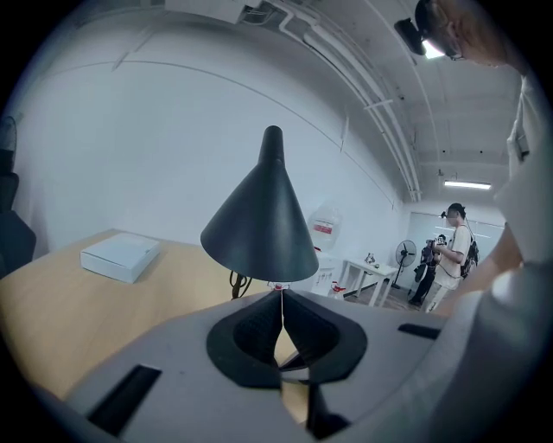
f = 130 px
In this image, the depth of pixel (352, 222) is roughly 172.9 cm.
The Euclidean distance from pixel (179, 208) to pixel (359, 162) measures 223.3 cm.
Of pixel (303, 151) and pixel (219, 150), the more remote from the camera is pixel (303, 151).
